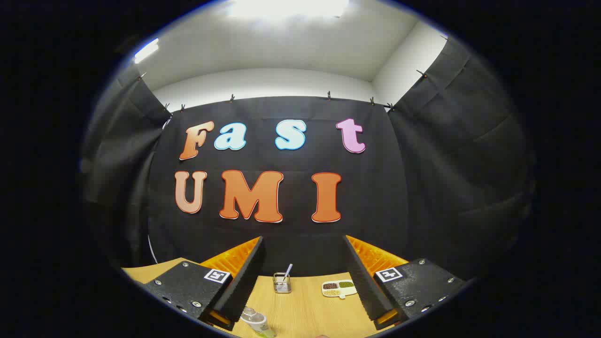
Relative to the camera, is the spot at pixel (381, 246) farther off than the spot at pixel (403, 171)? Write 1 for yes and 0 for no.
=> 0
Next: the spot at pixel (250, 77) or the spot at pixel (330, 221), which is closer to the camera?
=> The spot at pixel (330, 221)
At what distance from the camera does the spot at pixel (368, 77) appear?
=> 1.879 m
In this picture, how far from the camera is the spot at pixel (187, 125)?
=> 0.917 m
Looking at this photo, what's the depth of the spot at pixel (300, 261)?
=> 0.654 m
